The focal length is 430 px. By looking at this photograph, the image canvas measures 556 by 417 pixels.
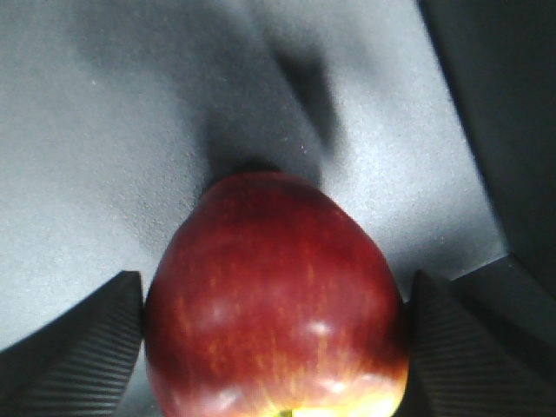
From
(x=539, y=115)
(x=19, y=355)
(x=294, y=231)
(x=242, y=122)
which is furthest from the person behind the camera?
(x=242, y=122)

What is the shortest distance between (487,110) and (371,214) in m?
0.055

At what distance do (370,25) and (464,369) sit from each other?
0.317ft

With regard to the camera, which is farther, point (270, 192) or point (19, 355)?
point (270, 192)

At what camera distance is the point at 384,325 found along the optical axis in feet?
0.317

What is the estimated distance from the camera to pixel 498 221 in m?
0.177

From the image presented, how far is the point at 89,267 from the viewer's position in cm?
15.8

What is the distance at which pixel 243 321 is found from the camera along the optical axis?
0.287 feet

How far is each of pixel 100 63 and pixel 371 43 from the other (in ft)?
0.262

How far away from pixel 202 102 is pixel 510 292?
14.5cm

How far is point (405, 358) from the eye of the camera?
106 millimetres

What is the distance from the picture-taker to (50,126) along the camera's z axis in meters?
0.129

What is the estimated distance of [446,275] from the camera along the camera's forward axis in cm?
19.2

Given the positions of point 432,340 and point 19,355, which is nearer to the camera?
point 19,355

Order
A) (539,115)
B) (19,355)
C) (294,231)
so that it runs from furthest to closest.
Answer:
(539,115) > (294,231) > (19,355)

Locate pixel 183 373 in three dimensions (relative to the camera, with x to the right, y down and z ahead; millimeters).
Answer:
(-19, 37, 91)

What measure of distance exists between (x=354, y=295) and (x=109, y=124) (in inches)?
3.48

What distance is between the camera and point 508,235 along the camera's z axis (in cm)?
17.9

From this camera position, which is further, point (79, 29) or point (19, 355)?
point (79, 29)

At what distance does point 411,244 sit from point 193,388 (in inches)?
4.61

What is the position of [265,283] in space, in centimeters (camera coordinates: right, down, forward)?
(-0.2, 1.8, 9.0)

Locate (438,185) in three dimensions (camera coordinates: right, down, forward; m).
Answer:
(0.062, -0.004, 0.165)

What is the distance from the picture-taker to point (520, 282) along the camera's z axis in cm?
17.9
